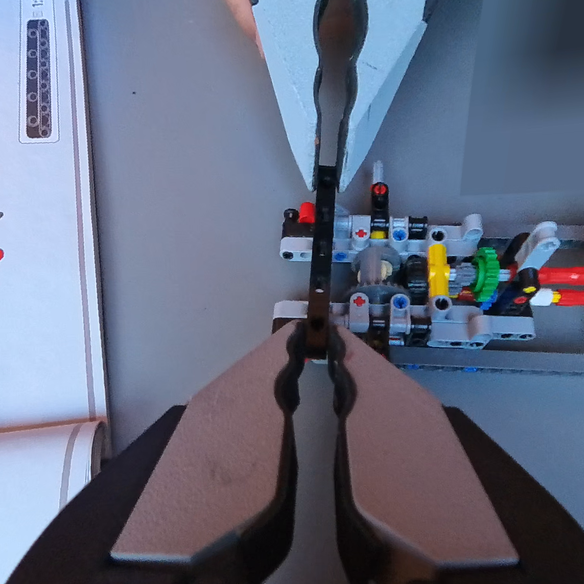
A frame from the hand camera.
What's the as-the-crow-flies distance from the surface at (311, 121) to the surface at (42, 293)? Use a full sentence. The estimated distance from the surface at (42, 293) to the surface at (311, 121) is 13.0 centimetres.
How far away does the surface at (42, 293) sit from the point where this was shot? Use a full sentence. The surface at (42, 293) is at a depth of 18.3 centimetres.
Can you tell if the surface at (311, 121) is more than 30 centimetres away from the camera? No
